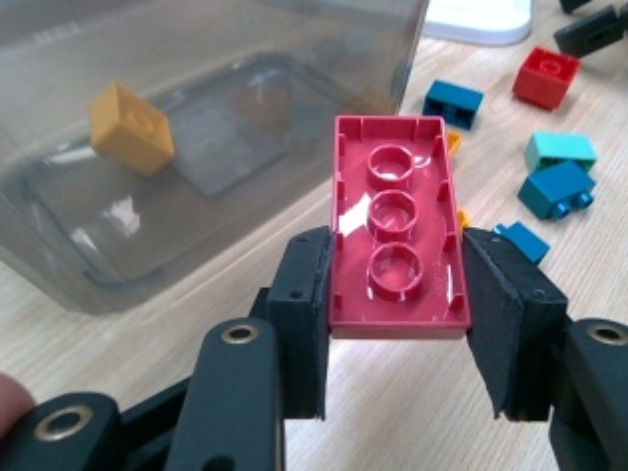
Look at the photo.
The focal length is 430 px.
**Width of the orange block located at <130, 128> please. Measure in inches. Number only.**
0.7

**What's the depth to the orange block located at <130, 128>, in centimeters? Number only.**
12.0

